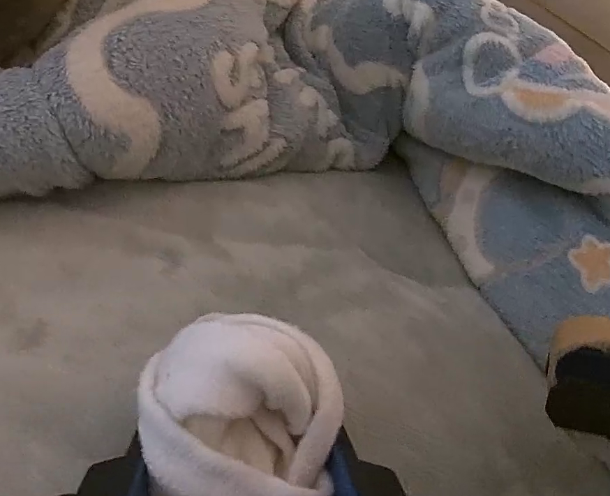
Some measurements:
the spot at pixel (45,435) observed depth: 4.0 in
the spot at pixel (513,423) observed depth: 6.8 in
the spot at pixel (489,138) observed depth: 9.1 in
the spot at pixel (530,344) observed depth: 8.4 in
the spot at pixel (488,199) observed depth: 10.2 in
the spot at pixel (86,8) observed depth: 8.0 in
